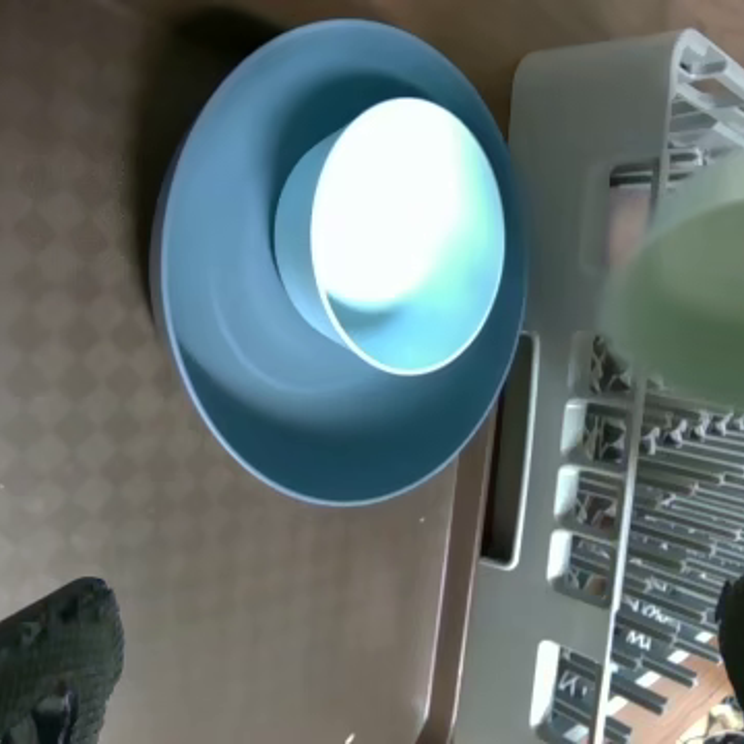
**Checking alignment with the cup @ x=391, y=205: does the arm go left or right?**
left

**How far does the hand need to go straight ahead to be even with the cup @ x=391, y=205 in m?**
0.272 m

